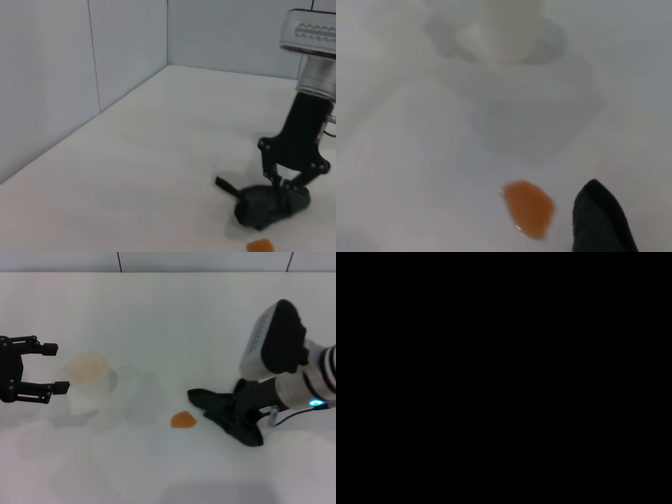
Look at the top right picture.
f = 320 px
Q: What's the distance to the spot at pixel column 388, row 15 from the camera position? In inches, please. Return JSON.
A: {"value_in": 14.0}
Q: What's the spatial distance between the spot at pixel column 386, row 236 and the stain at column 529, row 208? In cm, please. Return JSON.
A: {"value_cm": 10.4}
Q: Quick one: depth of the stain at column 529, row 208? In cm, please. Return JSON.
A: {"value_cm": 24.0}
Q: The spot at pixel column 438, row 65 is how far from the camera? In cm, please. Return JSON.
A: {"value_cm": 31.7}
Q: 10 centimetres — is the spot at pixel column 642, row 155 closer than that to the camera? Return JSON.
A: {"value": false}
